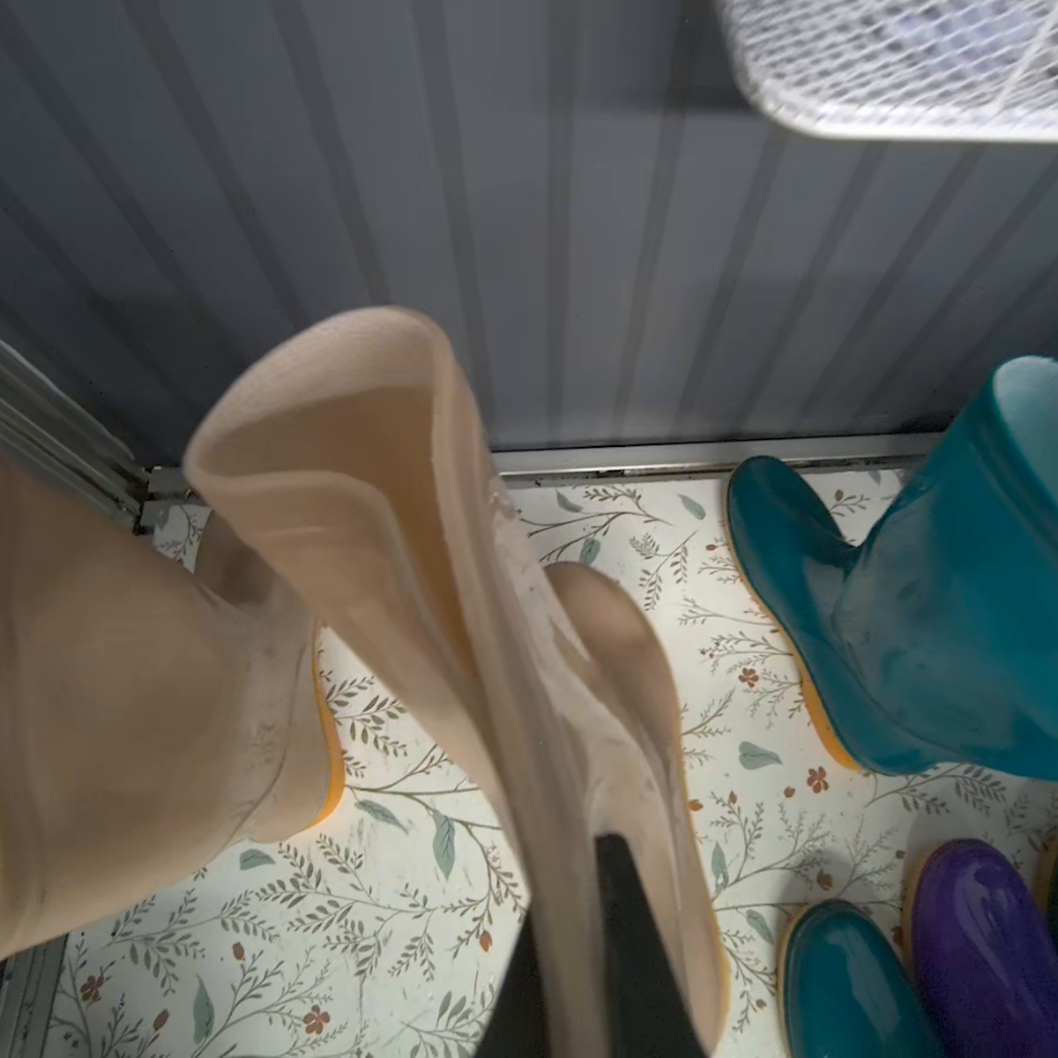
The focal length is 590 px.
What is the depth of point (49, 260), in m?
0.334
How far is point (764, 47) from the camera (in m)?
0.164
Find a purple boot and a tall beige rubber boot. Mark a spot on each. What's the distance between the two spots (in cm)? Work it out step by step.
Purple boot: pixel (985, 960), depth: about 34.7 cm
Tall beige rubber boot: pixel (85, 725), depth: about 20.6 cm
Difference in the image plane: about 44.5 cm
Depth difference = 34.7 - 20.6 = 14.1 cm
Total distance = sqrt(difference in the image plane^2 + depth difference^2) = sqrt(44.5^2 + 14.1^2) = 46.7 cm
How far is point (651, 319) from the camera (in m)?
0.415
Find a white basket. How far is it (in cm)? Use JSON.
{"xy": [1055, 71], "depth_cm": 16.1}
